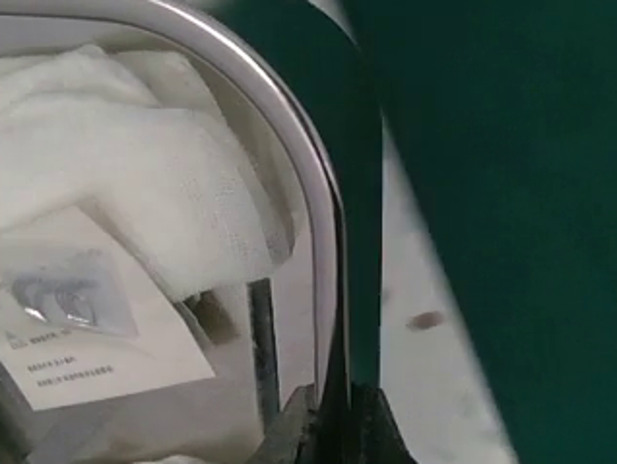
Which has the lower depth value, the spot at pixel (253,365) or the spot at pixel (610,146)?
The spot at pixel (253,365)

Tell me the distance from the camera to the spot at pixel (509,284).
Approx. 230 millimetres

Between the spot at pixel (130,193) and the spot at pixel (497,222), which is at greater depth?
The spot at pixel (497,222)

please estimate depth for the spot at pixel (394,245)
Approx. 234 millimetres

